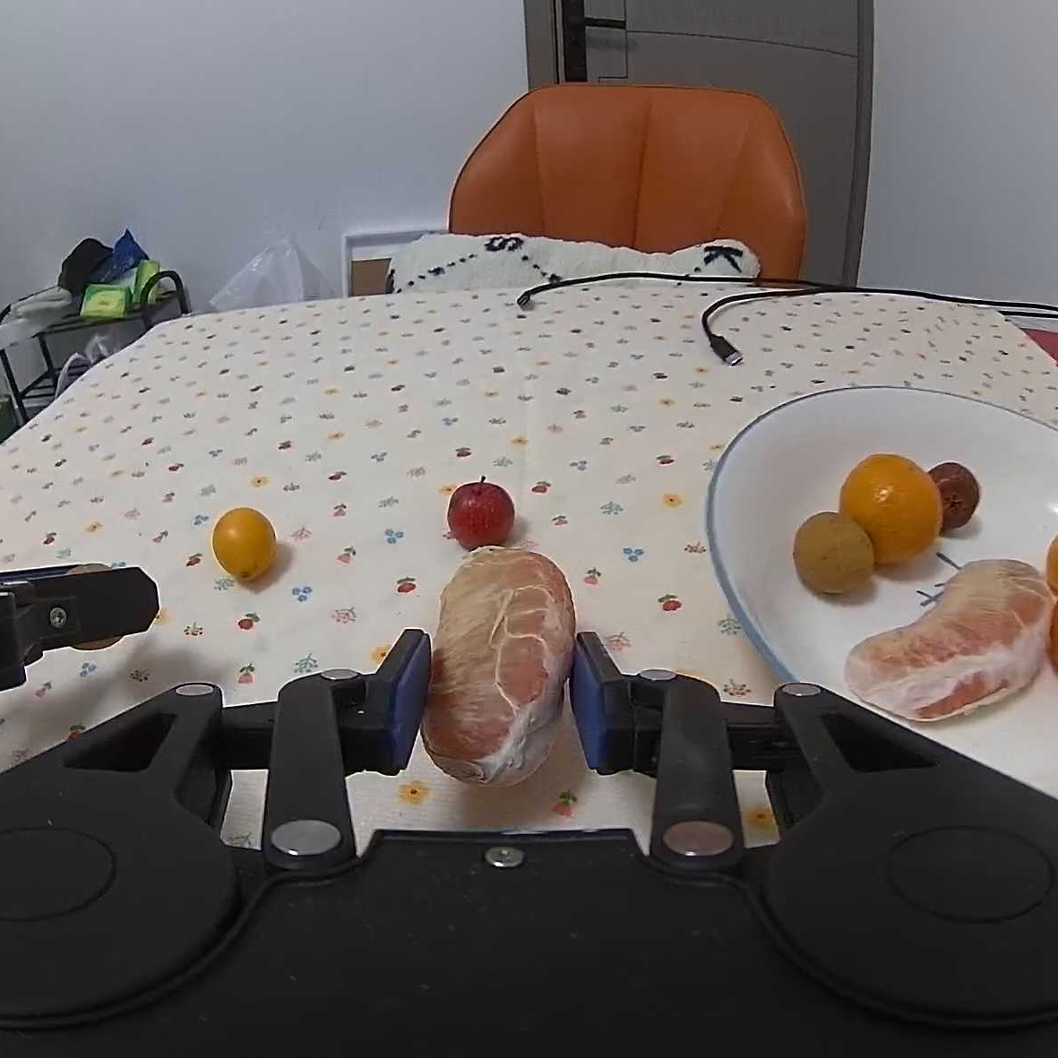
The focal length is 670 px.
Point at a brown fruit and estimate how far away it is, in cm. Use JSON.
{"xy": [959, 489], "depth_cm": 21.0}
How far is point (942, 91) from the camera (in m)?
1.02
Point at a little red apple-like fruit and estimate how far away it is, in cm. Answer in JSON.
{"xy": [482, 510], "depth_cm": 23.7}
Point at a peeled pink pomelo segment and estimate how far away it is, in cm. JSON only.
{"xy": [979, 643], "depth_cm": 15.2}
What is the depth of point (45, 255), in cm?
165.9
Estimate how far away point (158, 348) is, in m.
0.46
